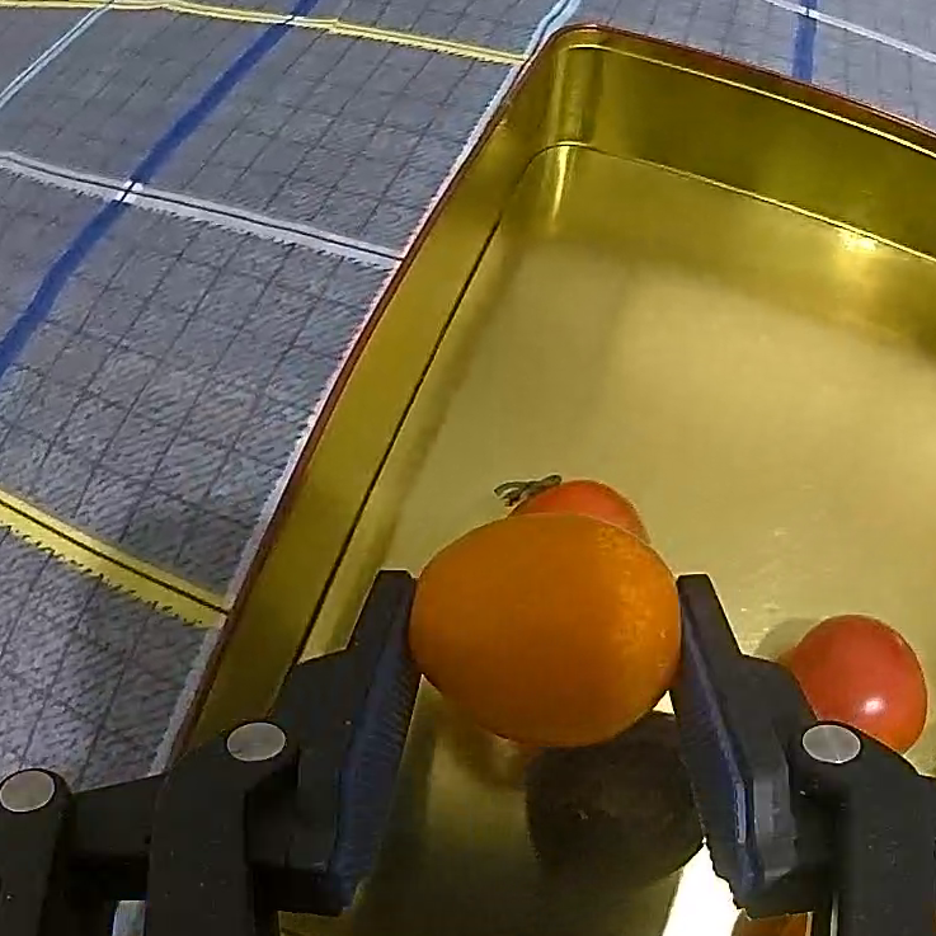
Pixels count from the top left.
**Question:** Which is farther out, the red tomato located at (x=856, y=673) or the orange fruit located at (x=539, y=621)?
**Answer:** I think the red tomato.

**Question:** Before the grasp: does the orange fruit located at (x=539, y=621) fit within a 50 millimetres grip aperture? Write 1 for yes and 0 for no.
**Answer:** 1

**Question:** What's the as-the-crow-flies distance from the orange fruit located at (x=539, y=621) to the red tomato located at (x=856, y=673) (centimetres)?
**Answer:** About 7.7 centimetres, straight-line.

